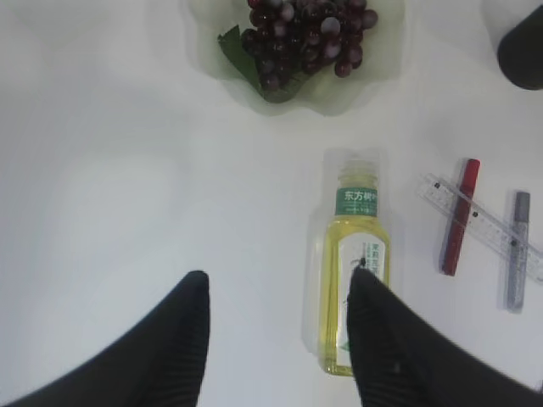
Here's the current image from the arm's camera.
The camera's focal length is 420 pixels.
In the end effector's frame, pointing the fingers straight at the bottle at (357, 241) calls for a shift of 7 cm right and 11 cm down.
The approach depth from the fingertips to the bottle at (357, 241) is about 24 cm.
